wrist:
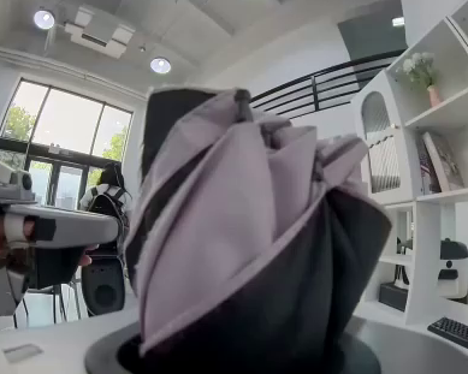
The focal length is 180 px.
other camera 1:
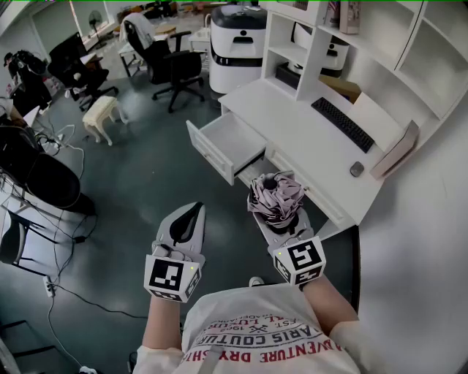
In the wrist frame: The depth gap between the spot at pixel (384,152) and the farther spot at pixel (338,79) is 1.79 m.
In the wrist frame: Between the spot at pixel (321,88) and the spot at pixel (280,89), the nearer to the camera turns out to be the spot at pixel (321,88).
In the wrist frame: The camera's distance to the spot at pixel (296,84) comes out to 2.98 m.
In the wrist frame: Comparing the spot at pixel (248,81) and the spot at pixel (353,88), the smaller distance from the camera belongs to the spot at pixel (353,88).
